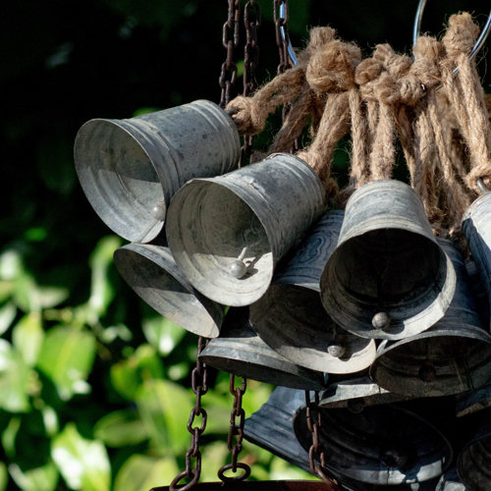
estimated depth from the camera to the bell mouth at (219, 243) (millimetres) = 551
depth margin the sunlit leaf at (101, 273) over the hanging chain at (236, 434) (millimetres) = 278
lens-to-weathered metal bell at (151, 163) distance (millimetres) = 574
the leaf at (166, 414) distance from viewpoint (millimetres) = 913
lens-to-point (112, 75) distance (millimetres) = 943
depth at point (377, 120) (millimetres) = 614
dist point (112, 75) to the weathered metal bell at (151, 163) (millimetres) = 388
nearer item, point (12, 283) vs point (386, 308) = point (386, 308)
